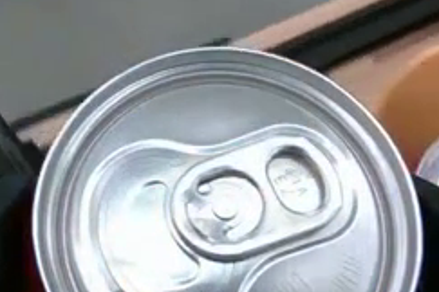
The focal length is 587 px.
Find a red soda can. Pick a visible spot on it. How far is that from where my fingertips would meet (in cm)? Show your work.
Where the fingertips would meet: at (214, 203), depth ≈ 11.0 cm
Red soda can: at (227, 244), depth ≈ 7.9 cm
Ahead = object depth − fingertip depth = 7.9 − 11.0 = -3.1 cm
Right of the fingertips ≈ -0.1 cm
Down from the fingertips ≈ 0.0 cm
Straight-line distance = √(ahead² + right² + down²) = √((-3.1)² + (-0.1)² + 0.0²) = 3.1 cm
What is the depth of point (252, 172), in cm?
8.5
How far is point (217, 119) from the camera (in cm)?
9.0
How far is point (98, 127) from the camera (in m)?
0.09
